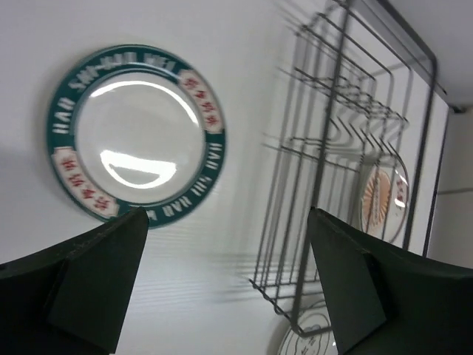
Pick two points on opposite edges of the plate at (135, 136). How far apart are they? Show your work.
True size: about 17.7 cm
Edges: (47, 121), (224, 148)
Size in the image = sqrt((224 - 47)^2 + (148 - 121)^2) = 179 px
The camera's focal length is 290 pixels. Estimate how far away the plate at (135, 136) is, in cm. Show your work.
Depth = focal length * true size / size in the image = 290 * 17.7 / 179 = 28.7 cm
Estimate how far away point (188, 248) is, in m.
0.342
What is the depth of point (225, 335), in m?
0.390
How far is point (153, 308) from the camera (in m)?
0.322
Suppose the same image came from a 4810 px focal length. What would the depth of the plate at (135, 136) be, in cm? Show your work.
Depth = focal length * true size / size in the image = 4810 * 17.7 / 179 = 475.6 cm
